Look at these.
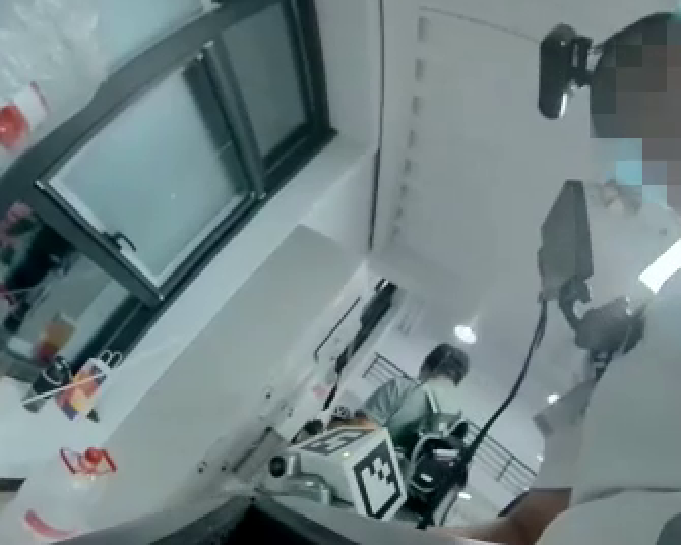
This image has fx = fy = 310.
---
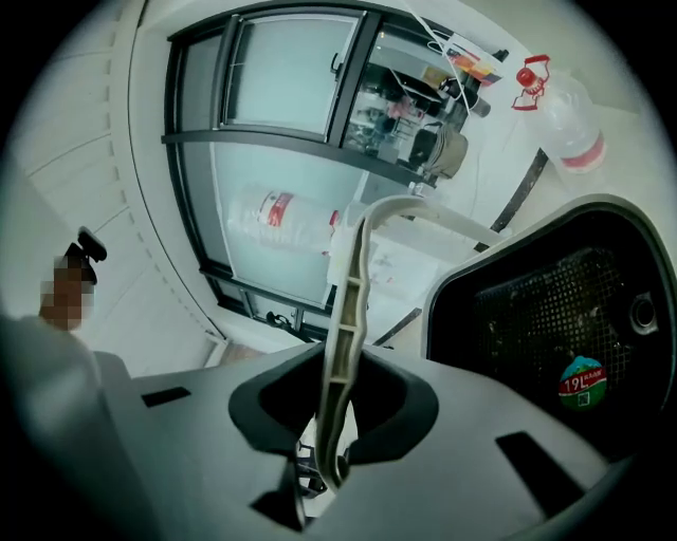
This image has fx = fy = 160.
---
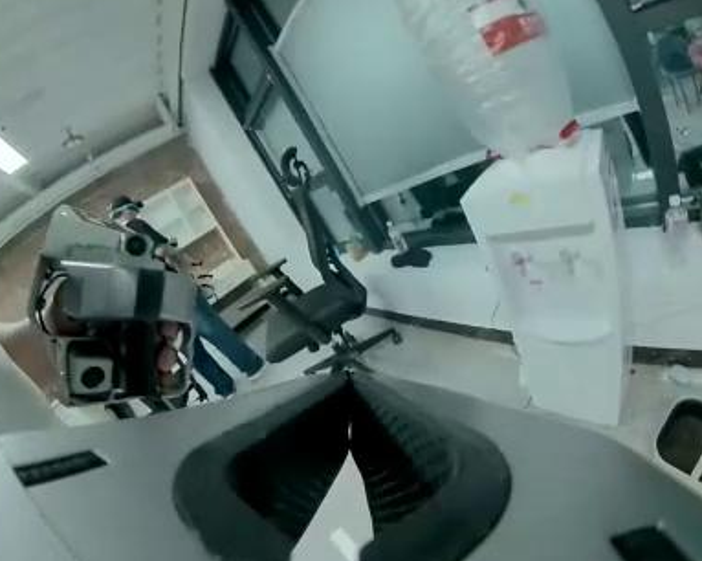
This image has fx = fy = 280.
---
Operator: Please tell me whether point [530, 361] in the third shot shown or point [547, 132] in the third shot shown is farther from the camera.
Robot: Comparing how far point [530, 361] in the third shot shown and point [547, 132] in the third shot shown are from the camera, the farther is point [530, 361] in the third shot shown.
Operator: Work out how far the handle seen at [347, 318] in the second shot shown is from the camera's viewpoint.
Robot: The handle seen at [347, 318] in the second shot shown appears at a camera distance of 3.7 inches.
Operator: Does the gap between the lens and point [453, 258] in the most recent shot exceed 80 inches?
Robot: No
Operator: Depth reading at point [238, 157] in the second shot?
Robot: The estimated depth of point [238, 157] in the second shot from the camera is 36.5 inches.
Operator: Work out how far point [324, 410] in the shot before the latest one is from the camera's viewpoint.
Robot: Measured from the camera, point [324, 410] in the shot before the latest one is 3.1 inches away.
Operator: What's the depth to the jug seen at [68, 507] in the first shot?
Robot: Relative to the camera, the jug seen at [68, 507] in the first shot sits at a depth of 19.7 inches.
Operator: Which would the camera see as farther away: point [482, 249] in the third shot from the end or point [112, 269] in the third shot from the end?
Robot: Comparing point [482, 249] in the third shot from the end with point [112, 269] in the third shot from the end, the object at greater depth is point [482, 249] in the third shot from the end.
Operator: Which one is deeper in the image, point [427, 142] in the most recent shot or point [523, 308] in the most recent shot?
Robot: Of point [523, 308] in the most recent shot and point [427, 142] in the most recent shot, the one sitting further away is point [427, 142] in the most recent shot.
